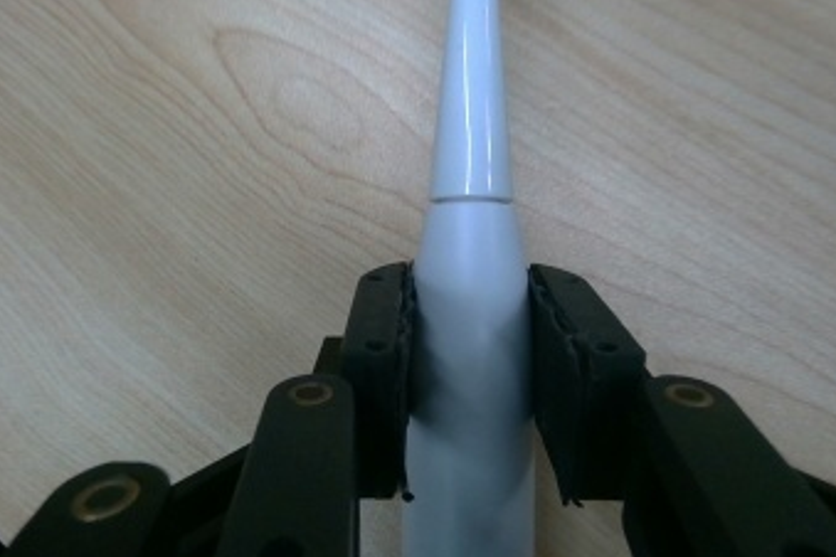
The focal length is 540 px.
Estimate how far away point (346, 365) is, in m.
0.072
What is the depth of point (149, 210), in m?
0.129
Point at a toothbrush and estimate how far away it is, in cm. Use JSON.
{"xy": [469, 447], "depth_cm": 8.5}
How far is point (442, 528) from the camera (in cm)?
8.5
